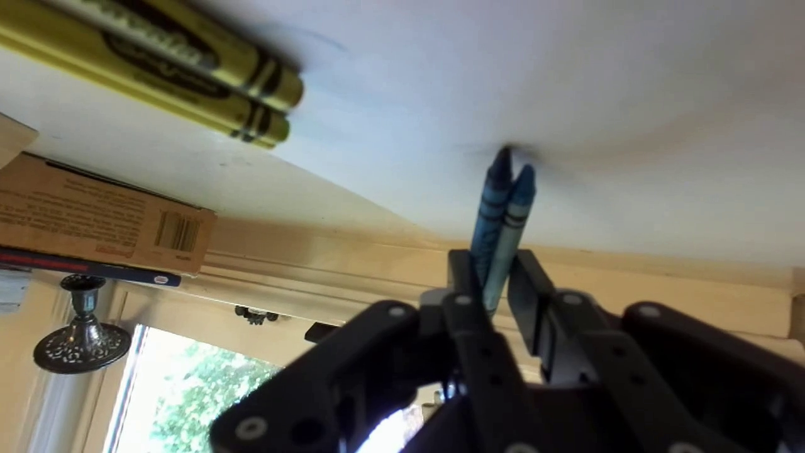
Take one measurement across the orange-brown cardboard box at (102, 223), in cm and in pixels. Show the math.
Actual size ≈ 5.2 cm
Endpoints: (96, 261), (110, 181)
Apparent size = √((110 - 96)² + (261 - 181)²) = 81 px
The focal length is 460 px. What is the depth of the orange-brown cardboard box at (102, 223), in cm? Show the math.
Distance from the camera = focal length · actual size / apparent size = 460 · 5.2 / 81 = 29.5 cm
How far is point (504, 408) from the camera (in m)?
0.08
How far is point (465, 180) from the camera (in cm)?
16.5
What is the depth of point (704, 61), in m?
0.07
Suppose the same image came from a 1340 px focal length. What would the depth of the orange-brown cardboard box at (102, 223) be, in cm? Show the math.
Distance from the camera = focal length · actual size / apparent size = 1340 · 5.2 / 81 = 86.0 cm
